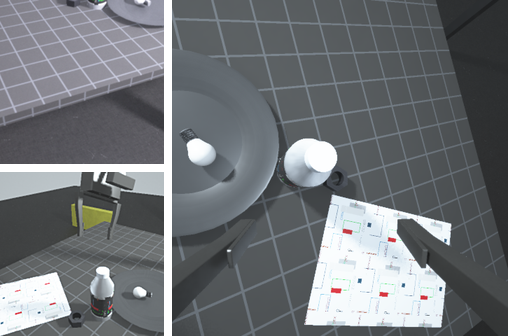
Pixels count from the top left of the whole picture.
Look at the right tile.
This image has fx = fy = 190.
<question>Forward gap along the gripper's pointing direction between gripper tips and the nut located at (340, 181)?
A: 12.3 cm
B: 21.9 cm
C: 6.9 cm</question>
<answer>B</answer>
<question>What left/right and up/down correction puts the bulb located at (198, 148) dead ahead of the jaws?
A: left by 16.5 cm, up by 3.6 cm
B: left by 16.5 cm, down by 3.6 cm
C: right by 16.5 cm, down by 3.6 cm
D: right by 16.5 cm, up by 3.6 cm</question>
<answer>A</answer>
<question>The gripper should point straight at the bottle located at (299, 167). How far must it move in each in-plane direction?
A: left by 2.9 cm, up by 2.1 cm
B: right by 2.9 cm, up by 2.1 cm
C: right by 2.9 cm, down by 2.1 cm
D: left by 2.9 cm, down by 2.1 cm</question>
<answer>A</answer>
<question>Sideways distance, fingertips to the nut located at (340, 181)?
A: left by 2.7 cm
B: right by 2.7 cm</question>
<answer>B</answer>
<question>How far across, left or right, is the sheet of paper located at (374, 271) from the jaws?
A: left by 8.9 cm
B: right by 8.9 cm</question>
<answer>B</answer>
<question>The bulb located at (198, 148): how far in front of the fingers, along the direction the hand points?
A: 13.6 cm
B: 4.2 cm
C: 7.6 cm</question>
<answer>A</answer>
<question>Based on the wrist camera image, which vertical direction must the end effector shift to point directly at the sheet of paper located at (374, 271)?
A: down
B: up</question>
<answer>A</answer>
